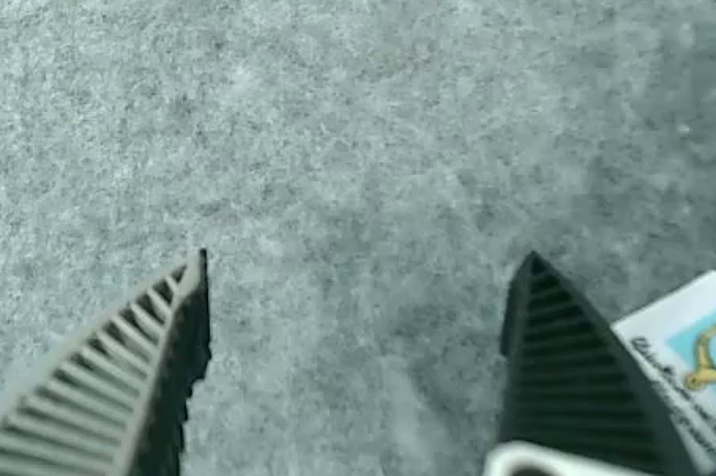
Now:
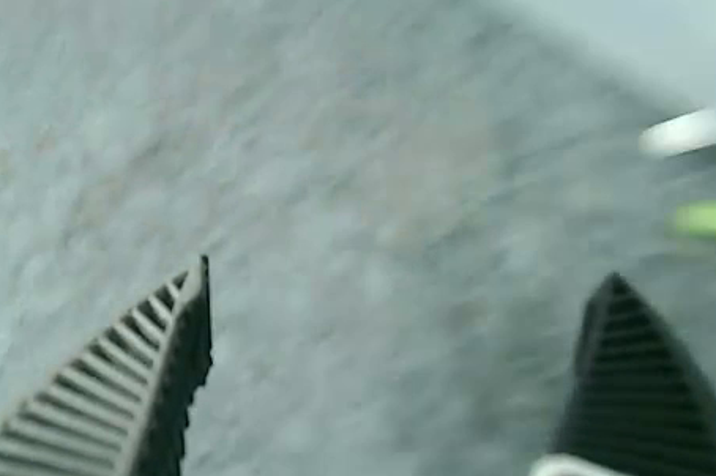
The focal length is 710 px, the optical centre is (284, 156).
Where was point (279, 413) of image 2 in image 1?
[297, 176]
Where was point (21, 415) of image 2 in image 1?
on the gripper
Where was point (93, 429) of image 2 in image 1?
on the gripper
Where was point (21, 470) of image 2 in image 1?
on the gripper
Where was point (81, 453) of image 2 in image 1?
on the gripper
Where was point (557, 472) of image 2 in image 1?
on the gripper
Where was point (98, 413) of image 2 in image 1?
on the gripper
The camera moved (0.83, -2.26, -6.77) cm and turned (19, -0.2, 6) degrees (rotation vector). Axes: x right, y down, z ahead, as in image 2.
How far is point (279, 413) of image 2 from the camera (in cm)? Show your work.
In image 1: (297, 176)
Lens distortion: small
With the camera's turn undone = (297, 176) rotated by (-19, 0.2, -6) degrees = (316, 421)
Parallax in x = 316 - 279 = 37 px
Pixels from centre = 316 - 284 = 32 px
Depth = (focal length * move right - pixels from centre * move ahead) / parallax = (710 * 0.83 - 32 * (-6.77)) / 37 = (589.3 - (-216.64)) / 37 = 805.94 / 37 = 21.8 cm
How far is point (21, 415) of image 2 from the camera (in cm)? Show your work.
In image 1: it moves with the camera, so can't triangulate
Depth ≈ 8.7 cm
